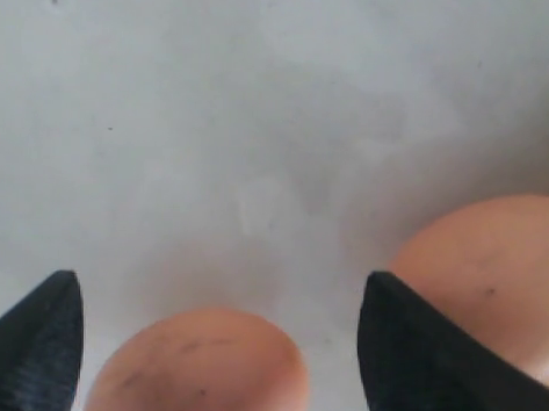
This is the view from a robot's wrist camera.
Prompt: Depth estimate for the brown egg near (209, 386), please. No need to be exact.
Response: The depth of the brown egg near (209, 386) is 5 inches.

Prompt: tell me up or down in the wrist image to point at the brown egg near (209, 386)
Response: To line up on the brown egg near (209, 386), the camera view shows the gripper should go down.

